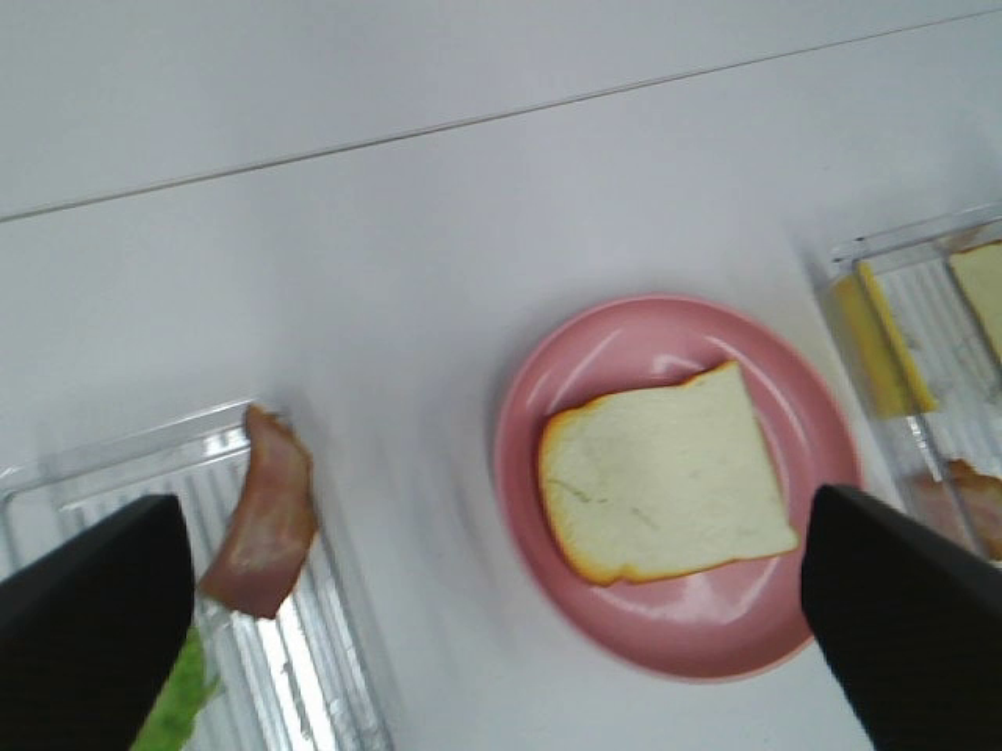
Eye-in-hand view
Does the bread slice located at column 659, row 485 surpass 20 centimetres in width?
no
Estimate the camera's range to the bread slice located at column 659, row 485.
Looks like 42.0 centimetres.
